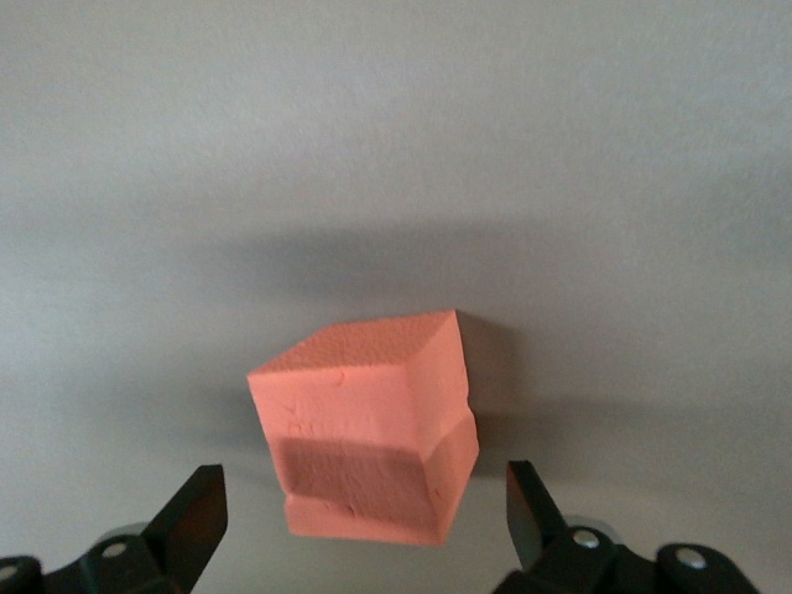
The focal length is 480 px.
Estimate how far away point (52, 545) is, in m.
0.315
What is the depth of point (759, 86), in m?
0.136
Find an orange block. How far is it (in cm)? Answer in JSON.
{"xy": [371, 427], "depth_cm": 14.0}
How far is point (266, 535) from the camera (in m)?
0.251
